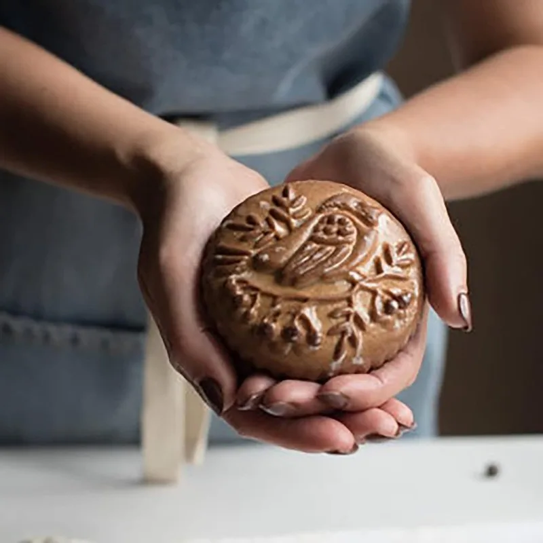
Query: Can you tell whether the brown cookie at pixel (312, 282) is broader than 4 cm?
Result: Yes
